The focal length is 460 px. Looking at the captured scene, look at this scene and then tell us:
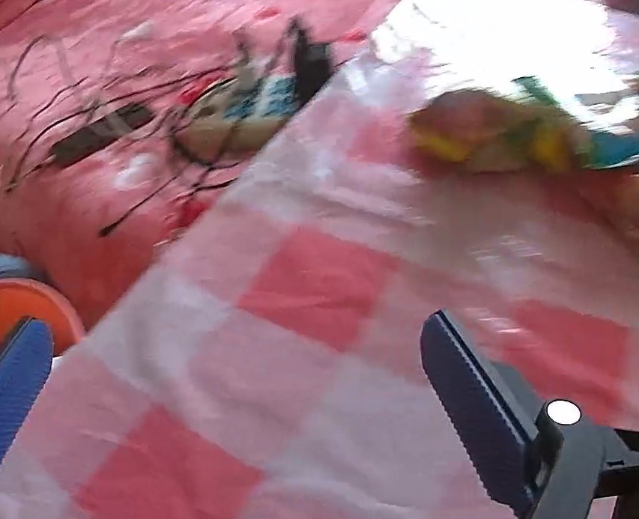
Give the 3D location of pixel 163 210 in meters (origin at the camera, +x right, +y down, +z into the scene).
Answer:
(-0.133, -0.040, 0.378)

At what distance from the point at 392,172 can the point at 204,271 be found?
0.370 feet

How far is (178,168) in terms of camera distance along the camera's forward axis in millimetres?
425

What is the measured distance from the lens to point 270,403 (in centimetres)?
17.2

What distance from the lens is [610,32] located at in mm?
332

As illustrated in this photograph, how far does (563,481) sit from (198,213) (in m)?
0.347

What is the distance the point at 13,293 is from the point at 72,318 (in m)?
0.080

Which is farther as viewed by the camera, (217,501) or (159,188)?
(159,188)

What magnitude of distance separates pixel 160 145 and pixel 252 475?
401mm

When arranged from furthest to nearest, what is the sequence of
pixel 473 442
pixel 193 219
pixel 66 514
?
pixel 193 219
pixel 66 514
pixel 473 442

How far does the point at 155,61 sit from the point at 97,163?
27.1cm

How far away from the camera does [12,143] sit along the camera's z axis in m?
0.530

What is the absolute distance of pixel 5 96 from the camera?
64.3 cm

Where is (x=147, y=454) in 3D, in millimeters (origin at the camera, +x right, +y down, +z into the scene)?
(-63, 78, 159)

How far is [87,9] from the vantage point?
96.7cm

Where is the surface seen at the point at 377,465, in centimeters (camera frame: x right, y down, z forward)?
(2.2, 7.3, 15.2)

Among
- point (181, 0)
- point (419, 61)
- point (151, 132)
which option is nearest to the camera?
point (419, 61)

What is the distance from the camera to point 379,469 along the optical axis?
0.496 ft

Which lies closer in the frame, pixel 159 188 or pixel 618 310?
pixel 618 310

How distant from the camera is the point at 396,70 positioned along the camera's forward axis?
1.040 feet

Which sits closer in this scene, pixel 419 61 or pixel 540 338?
pixel 540 338

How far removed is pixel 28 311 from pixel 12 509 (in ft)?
0.737

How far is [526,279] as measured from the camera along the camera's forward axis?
0.193 meters
